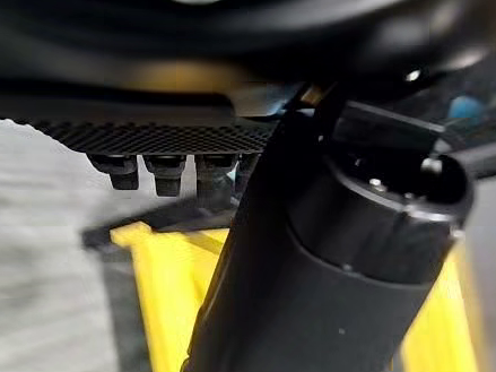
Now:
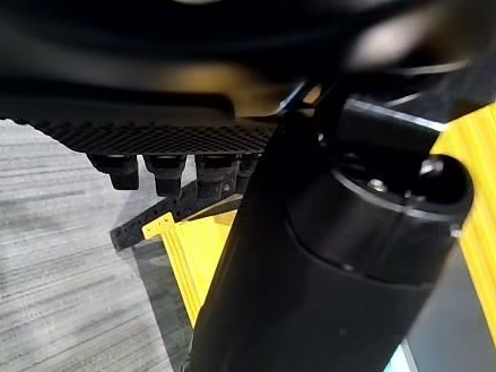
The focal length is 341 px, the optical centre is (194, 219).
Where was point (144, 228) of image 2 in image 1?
[112, 235]
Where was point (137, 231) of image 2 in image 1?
[107, 235]
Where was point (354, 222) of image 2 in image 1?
on the gripper
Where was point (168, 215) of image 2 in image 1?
[141, 224]
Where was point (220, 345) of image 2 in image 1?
on the gripper
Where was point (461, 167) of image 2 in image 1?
on the gripper
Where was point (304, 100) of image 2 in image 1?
on the gripper
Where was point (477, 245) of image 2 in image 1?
hidden
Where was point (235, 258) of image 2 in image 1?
on the gripper
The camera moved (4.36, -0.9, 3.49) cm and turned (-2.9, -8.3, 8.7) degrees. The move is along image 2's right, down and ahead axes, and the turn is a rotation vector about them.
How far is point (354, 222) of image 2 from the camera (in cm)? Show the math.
In image 1: it moves with the camera, so can't triangulate
Depth by eye ≈ 5.7 cm
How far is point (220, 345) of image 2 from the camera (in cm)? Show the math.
In image 1: it moves with the camera, so can't triangulate
Depth by eye ≈ 7.7 cm
